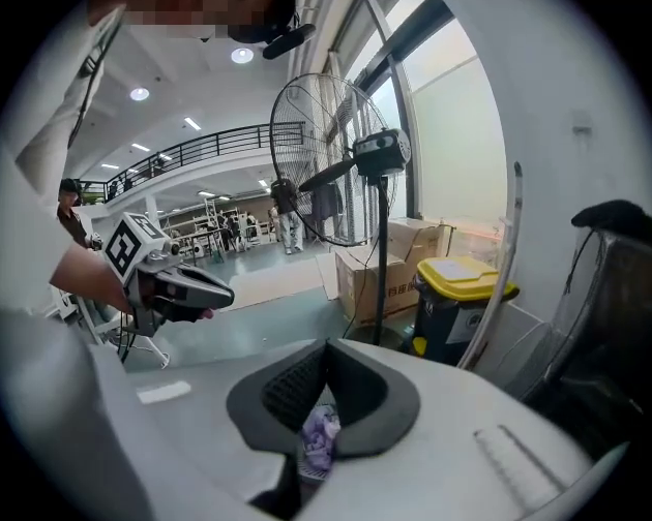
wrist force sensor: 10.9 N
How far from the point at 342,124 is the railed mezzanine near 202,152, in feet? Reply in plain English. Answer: About 13.1 ft.
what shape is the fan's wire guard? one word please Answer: round
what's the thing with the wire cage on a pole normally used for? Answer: blowing air to cool people
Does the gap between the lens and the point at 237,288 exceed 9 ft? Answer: No
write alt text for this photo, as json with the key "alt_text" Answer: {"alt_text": "fisheye view of a bright workspace with a standing fan, a bin with a yellow lid, and a hand holding a gripper device with a black and white marker"}
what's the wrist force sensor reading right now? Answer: the wrist force sensor reads 10.9 N.
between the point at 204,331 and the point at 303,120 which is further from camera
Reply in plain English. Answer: The point at 303,120 is deeper.
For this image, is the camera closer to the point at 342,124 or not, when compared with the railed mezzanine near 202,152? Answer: Yes
